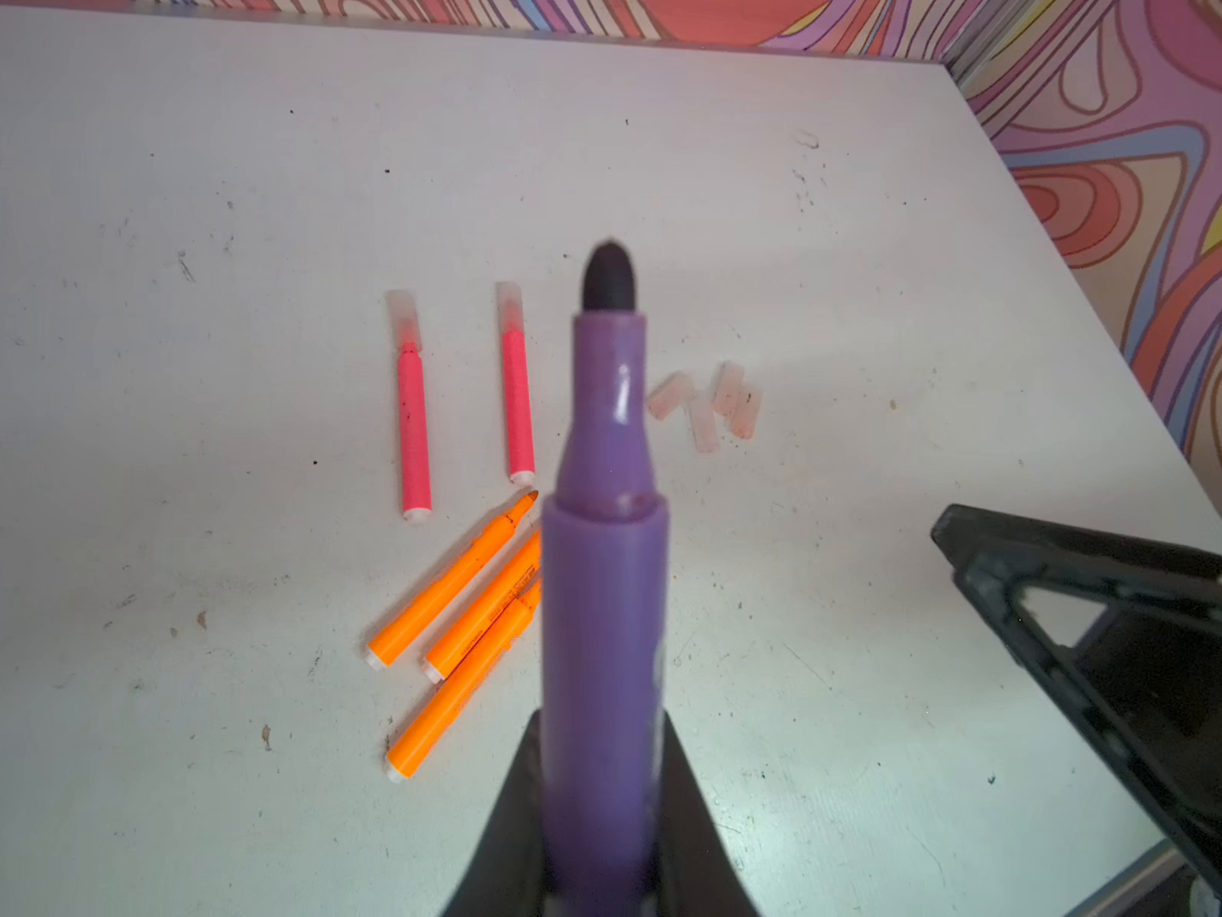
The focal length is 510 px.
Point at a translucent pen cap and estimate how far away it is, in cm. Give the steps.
Pixel: (397, 300)
Edges: (398, 290), (409, 350)
Size in the image = sqrt((409 - 398)^2 + (350 - 290)^2) = 61 px
Actual size: about 4.2 cm
Distance = focal length * actual size / size in the image = 510 * 4.2 / 61 = 35.1 cm
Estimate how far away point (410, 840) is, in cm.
24.8
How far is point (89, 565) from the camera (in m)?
0.253
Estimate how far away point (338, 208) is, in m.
0.355
